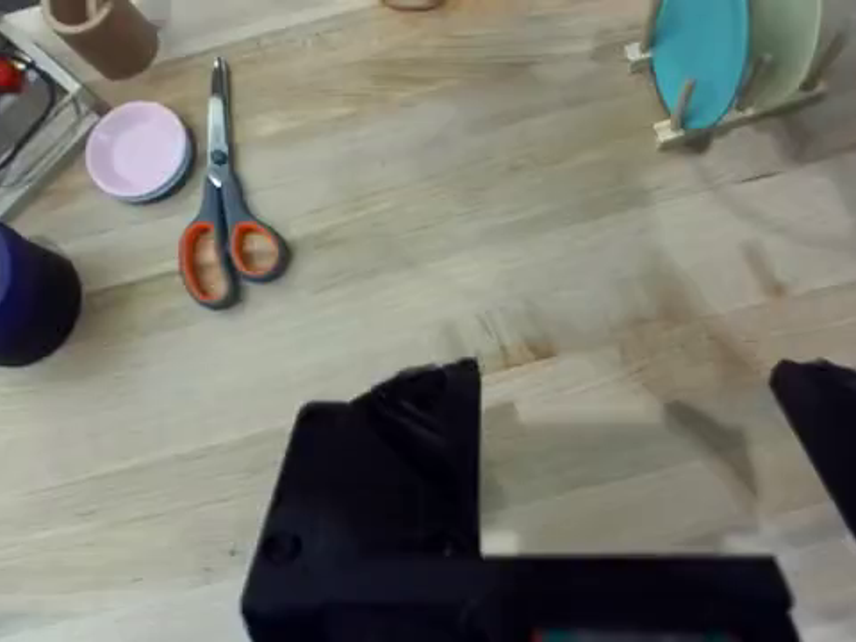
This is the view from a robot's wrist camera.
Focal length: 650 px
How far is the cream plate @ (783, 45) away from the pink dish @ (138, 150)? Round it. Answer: about 19 inches
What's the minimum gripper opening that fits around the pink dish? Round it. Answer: about 3 inches
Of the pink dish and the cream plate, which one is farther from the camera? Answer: the pink dish
